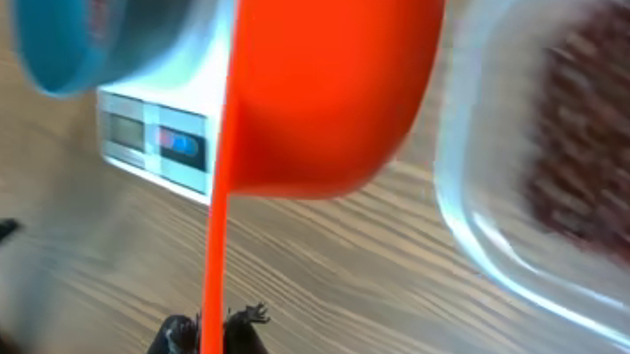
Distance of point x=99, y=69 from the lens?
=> About 0.312 meters.
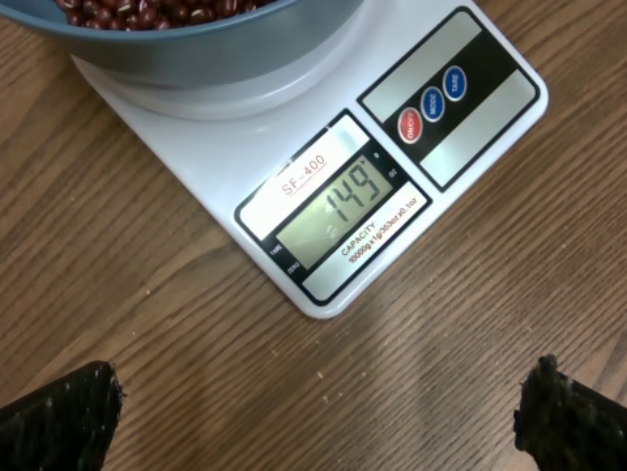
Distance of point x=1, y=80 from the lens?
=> About 0.212 meters.
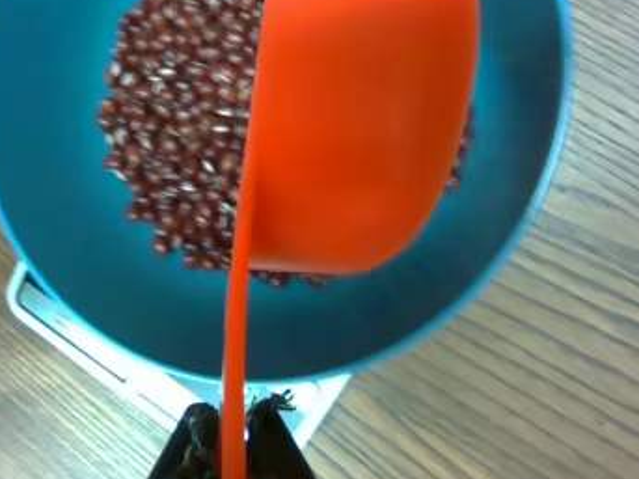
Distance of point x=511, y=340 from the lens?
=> About 0.254 meters.
